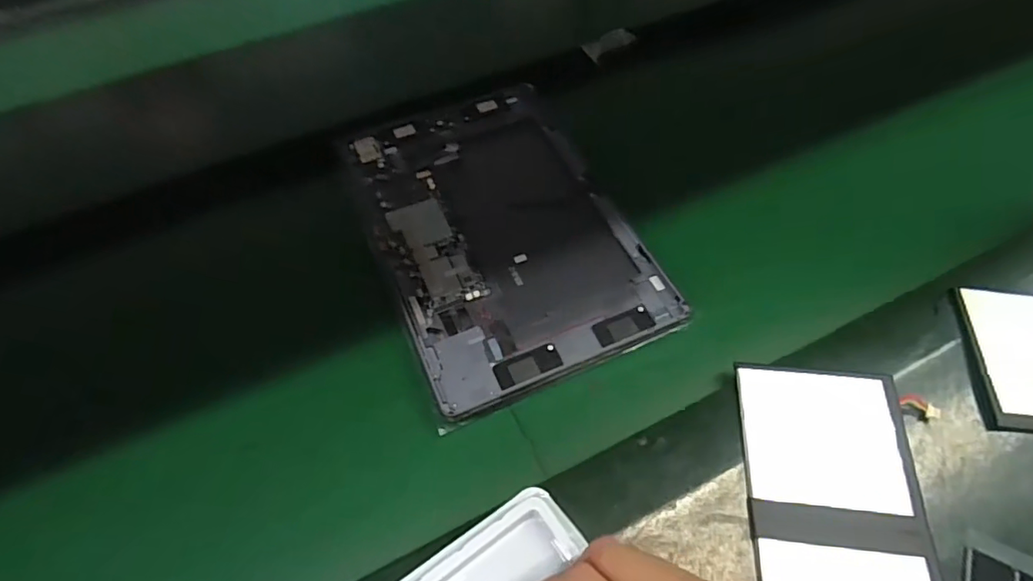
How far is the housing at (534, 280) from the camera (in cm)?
39.3
